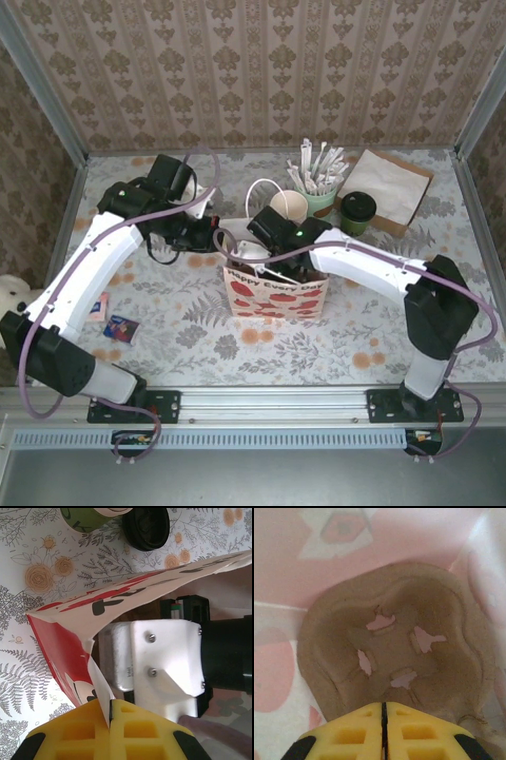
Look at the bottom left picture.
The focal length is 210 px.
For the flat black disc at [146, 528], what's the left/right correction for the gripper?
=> right 69 millimetres
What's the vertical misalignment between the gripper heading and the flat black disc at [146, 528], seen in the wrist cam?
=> up 83 millimetres
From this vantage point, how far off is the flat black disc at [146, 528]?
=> roughly 352 millimetres
